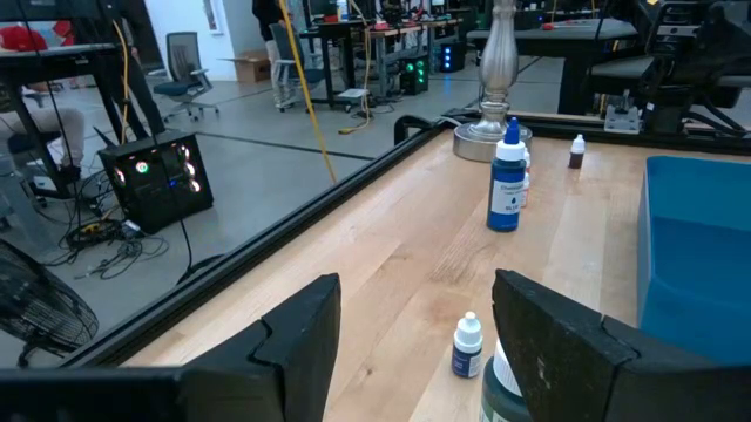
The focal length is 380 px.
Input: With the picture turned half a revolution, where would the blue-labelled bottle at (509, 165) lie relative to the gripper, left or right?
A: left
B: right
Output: A
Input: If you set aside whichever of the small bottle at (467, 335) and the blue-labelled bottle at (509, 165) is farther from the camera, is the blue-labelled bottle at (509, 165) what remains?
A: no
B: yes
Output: A
